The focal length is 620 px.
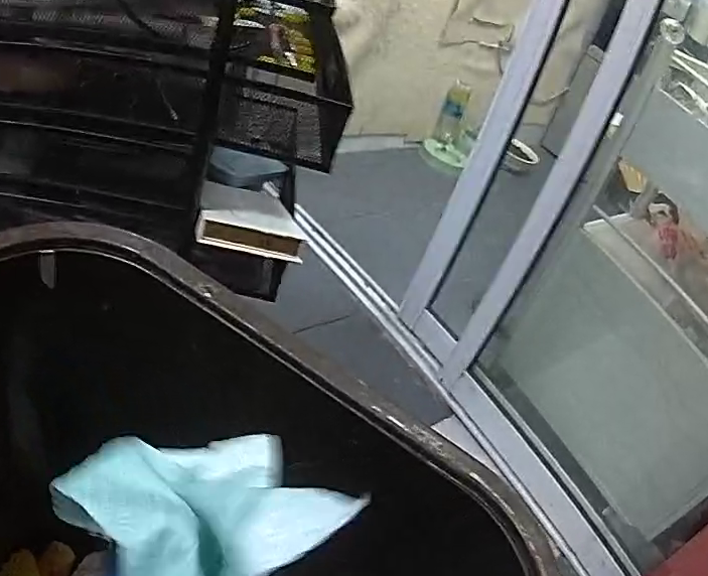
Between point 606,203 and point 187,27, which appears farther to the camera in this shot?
point 606,203

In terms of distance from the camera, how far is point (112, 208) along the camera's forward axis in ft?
1.650

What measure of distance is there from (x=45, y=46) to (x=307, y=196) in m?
1.181

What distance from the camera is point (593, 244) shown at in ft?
3.254

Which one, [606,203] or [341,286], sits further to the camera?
[341,286]

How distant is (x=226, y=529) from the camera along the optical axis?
109mm

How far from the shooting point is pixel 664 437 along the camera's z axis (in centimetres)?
94.6

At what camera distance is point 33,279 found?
0.257 metres

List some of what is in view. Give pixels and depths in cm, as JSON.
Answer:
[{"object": "open brown bin", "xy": [387, 416], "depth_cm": 24.4}]

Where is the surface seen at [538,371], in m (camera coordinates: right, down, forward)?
(0.349, 0.140, 1.116)

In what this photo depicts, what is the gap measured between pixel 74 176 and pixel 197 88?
137 millimetres

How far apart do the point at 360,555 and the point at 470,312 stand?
3.127 feet

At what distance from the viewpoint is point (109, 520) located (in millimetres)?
105

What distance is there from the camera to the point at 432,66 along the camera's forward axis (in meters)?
1.839

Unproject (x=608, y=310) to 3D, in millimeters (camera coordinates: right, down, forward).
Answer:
(440, 22, 998)

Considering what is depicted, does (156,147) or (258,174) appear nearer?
(156,147)

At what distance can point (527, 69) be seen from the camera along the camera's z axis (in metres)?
0.953

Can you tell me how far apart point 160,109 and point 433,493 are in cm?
39.5
